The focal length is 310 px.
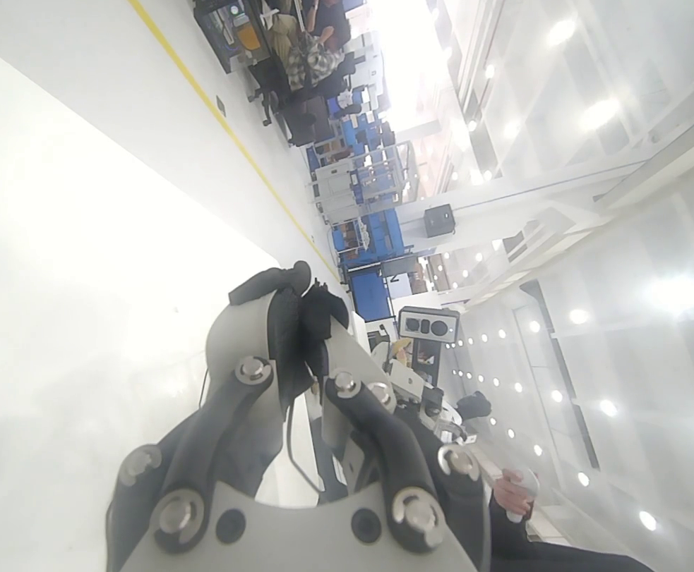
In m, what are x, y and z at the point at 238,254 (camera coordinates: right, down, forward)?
(-0.214, -0.059, 0.588)

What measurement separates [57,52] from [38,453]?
1488 mm

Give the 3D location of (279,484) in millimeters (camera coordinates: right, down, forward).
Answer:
(-120, 352, 525)

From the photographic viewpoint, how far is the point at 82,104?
107.7 cm

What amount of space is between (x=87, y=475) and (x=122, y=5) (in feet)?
7.031

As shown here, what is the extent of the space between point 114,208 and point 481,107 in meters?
8.290

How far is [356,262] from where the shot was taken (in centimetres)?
629.2

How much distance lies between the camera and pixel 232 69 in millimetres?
2718

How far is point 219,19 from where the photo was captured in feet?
7.611

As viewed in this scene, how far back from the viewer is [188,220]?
0.445 meters

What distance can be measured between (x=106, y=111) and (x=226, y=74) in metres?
1.807

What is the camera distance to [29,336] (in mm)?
194

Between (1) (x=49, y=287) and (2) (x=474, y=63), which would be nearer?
(1) (x=49, y=287)

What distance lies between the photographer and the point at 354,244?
635.6 centimetres

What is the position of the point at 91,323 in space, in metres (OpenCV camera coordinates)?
(-0.223, 0.033, 0.245)

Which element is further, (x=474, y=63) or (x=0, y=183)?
(x=474, y=63)

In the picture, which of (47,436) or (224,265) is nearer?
(47,436)

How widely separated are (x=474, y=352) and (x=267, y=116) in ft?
23.380

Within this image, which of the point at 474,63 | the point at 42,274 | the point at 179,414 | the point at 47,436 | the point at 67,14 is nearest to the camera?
the point at 47,436

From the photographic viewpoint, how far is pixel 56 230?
237 millimetres

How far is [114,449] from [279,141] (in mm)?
4376

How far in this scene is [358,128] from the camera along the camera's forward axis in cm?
608.3

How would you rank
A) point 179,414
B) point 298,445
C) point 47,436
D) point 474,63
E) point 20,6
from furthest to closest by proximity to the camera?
1. point 474,63
2. point 20,6
3. point 298,445
4. point 179,414
5. point 47,436
